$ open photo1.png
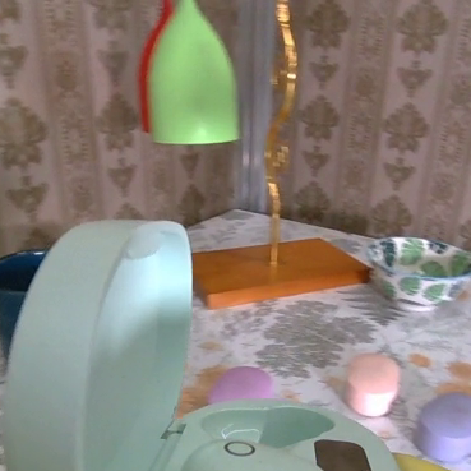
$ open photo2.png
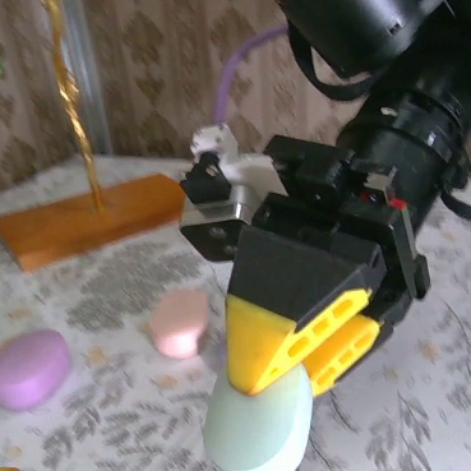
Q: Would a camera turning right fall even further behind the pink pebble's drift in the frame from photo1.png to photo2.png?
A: Yes
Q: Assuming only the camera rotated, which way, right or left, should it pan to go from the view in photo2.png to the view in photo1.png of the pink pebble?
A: Left
